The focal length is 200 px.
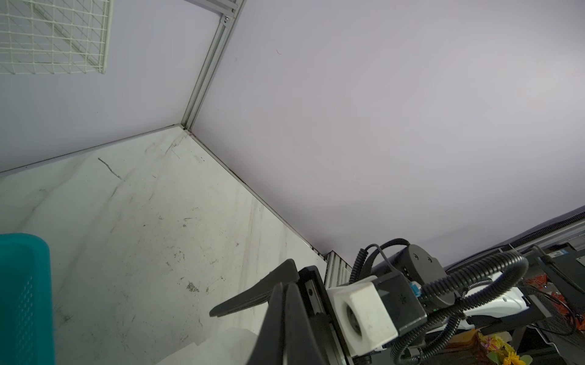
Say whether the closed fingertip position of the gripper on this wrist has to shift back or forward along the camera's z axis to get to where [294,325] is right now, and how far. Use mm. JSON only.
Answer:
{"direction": "back", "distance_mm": 25}

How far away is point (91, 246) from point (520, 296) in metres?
0.730

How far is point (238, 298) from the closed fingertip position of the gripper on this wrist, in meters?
0.098

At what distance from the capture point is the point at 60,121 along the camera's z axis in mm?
411

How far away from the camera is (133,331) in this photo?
34.9 cm

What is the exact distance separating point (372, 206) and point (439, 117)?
302 millimetres

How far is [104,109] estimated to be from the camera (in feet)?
1.552

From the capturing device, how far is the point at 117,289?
370 millimetres

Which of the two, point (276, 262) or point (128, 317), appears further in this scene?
point (276, 262)

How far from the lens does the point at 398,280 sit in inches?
5.45

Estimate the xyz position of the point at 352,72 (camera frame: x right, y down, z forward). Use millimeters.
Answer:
(174, -269, 552)

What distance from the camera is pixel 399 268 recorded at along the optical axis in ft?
0.669

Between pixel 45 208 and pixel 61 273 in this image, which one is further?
pixel 45 208

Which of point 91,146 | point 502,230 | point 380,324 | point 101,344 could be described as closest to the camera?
point 380,324

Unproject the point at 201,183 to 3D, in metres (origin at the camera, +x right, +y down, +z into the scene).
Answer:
(-0.264, 0.010, 0.631)

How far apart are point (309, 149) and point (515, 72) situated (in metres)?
0.504

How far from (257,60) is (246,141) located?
9.67 inches

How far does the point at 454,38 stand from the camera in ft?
1.515

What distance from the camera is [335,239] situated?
785mm

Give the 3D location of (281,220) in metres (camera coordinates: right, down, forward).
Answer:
(-0.021, 0.150, 0.814)

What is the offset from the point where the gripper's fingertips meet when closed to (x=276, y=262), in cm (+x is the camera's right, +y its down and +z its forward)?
(-3.3, 18.4, 52.7)

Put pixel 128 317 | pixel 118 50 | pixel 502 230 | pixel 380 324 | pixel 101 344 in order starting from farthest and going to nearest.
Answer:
pixel 502 230 → pixel 118 50 → pixel 128 317 → pixel 101 344 → pixel 380 324

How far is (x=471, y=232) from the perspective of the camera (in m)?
0.619

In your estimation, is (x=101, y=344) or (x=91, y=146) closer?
(x=101, y=344)

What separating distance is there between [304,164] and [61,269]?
597 mm

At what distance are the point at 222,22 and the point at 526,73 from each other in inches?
29.31

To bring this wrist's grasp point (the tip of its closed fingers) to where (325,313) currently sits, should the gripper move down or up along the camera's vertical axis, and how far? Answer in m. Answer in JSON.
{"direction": "down", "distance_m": 0.056}
